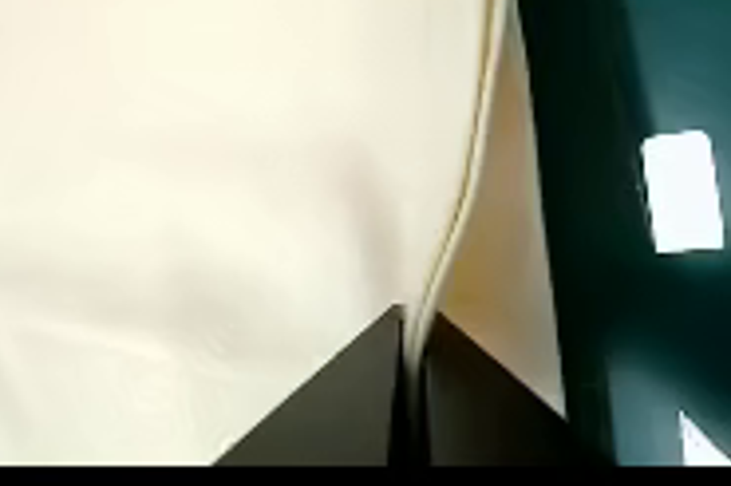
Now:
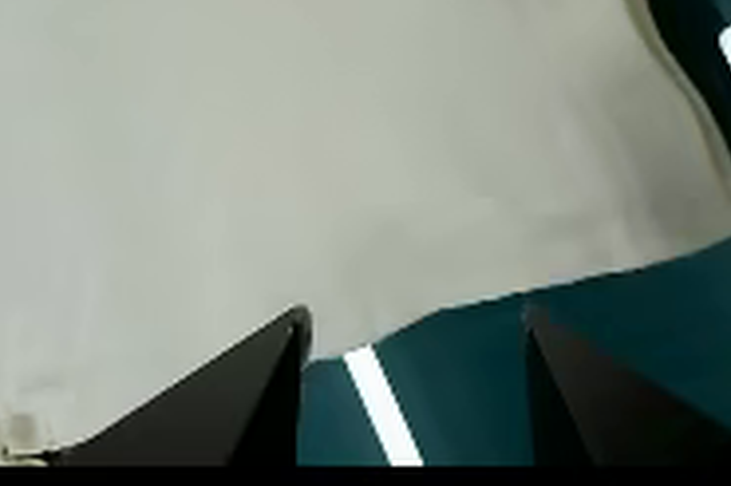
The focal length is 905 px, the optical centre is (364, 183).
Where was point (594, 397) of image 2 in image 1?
on the gripper
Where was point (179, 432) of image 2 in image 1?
on the gripper
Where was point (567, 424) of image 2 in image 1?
on the gripper
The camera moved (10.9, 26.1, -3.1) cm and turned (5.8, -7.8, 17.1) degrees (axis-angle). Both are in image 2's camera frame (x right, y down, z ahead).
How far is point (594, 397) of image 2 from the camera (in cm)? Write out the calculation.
In image 1: it moves with the camera, so can't triangulate
Depth by eye ≈ 12.3 cm
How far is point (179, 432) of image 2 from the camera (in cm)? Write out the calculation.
In image 1: it moves with the camera, so can't triangulate
Depth by eye ≈ 11.6 cm
